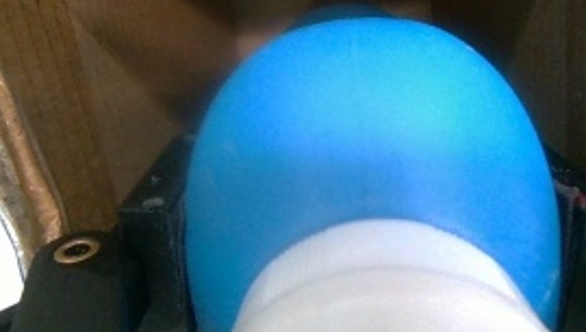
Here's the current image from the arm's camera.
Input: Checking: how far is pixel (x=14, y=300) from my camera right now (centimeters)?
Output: Close to 31.6 cm.
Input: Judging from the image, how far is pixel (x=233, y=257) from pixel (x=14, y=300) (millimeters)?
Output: approx 305 mm
